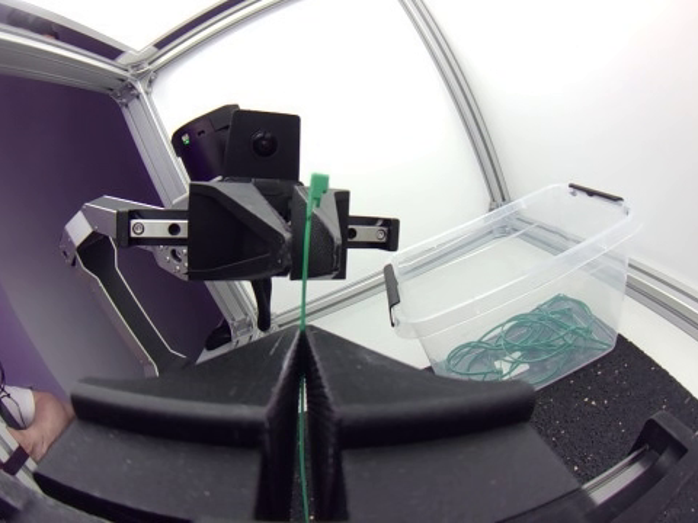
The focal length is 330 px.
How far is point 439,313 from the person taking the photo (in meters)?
0.265

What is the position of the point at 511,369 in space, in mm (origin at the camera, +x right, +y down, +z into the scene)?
(175, 115, 310)

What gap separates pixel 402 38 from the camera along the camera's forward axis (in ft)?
2.205

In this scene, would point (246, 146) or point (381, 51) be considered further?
point (381, 51)

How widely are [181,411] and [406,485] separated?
1.19 inches

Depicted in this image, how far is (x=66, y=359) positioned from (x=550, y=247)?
175.8cm

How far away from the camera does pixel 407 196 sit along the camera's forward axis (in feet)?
2.593

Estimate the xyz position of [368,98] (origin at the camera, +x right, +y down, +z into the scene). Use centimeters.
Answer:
(5.5, -38.4, 71.5)

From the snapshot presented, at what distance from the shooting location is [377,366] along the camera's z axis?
0.206 ft

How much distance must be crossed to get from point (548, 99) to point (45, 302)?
186.3 cm

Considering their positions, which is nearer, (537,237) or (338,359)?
(338,359)

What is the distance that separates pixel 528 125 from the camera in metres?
0.542

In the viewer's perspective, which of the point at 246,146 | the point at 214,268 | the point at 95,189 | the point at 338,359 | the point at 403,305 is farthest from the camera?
the point at 95,189

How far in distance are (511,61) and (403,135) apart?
329 millimetres

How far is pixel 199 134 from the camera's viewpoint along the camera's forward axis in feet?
0.703

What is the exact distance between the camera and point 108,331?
1356 millimetres

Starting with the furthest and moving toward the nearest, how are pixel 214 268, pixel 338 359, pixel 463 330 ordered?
pixel 463 330 → pixel 214 268 → pixel 338 359

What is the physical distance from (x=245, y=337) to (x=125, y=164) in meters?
1.775

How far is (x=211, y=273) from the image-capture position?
14.9 cm

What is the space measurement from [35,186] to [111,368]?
1020 mm

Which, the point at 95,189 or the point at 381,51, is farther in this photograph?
the point at 95,189

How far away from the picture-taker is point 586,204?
13.02 inches

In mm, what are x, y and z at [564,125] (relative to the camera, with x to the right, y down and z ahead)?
(372, -217, 435)
